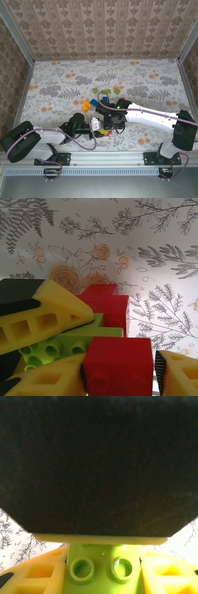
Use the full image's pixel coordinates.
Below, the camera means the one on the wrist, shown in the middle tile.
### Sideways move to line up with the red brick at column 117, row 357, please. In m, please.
0.003 metres left

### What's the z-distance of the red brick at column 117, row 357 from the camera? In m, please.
~0.075 metres

